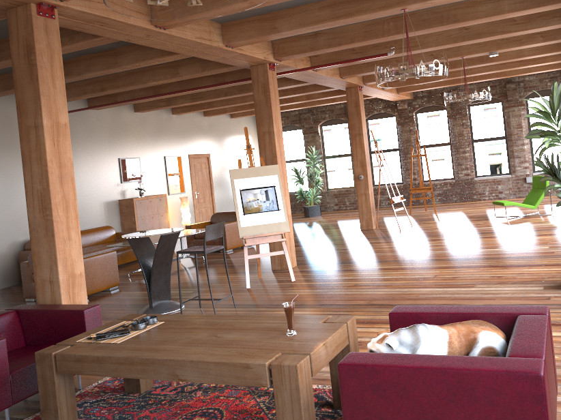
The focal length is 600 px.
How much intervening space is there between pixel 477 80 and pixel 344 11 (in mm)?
8807

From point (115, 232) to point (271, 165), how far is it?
17.1 ft

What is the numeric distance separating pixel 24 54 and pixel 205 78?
6.18 m

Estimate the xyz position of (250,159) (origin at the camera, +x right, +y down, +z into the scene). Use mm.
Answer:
(-420, -704, 8327)

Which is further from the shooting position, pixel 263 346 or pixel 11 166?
pixel 11 166

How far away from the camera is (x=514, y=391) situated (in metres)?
2.47

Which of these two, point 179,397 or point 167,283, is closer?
point 179,397

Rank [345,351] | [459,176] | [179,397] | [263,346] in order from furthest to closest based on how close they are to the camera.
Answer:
[459,176] → [179,397] → [345,351] → [263,346]

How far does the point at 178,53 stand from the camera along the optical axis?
25.4 feet

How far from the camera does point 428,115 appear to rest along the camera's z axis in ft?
56.3

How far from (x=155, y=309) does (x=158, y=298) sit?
170 mm

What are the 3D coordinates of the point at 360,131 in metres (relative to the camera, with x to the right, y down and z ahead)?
(1.70, -1.69, 12.87)

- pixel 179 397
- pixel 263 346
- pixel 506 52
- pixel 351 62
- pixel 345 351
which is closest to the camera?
pixel 263 346

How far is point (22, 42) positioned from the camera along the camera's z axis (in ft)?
16.2

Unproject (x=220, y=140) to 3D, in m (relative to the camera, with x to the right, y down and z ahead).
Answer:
(-1.68, -1.97, 16.91)

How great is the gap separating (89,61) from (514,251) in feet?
21.5

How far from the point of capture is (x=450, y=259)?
8.48m

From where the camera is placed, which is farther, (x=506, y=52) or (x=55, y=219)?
(x=506, y=52)

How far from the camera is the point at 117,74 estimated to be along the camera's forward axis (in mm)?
9996

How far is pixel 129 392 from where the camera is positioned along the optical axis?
14.5 feet

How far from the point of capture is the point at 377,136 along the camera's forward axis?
17.8 metres

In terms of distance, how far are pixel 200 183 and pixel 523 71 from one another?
843cm

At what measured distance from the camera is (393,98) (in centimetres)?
1625
